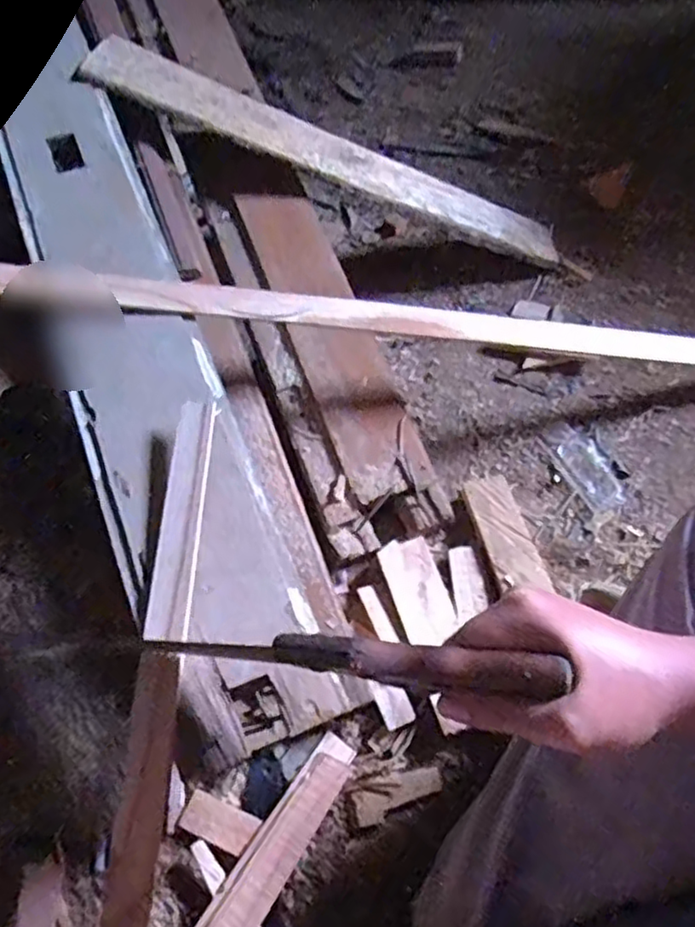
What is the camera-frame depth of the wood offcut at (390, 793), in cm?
60.4
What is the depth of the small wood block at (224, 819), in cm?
61.1
